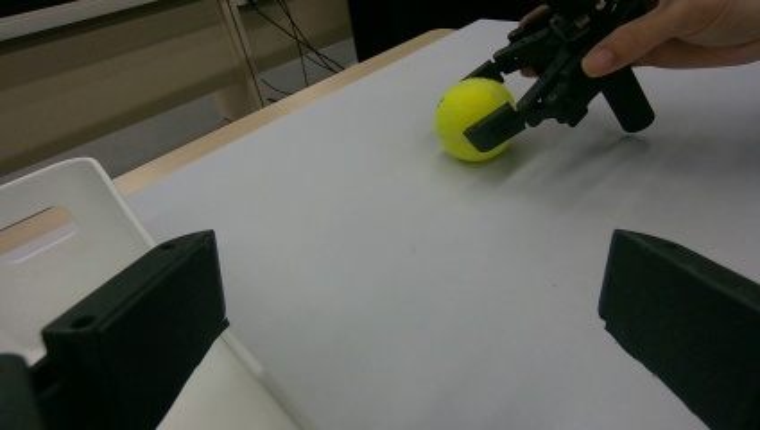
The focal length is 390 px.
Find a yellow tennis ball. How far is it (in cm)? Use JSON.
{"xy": [479, 94], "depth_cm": 30.0}
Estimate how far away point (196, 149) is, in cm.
47.3
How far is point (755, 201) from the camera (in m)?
0.27
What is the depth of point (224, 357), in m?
0.22
